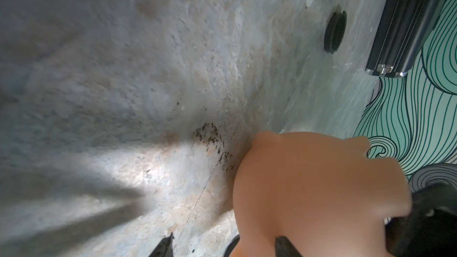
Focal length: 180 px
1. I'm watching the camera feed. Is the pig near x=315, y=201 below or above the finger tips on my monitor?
above
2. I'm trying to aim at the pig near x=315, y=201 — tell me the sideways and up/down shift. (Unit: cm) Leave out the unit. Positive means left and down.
-5.3, -1.4
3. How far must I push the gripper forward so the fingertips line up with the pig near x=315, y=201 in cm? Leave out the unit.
1.5
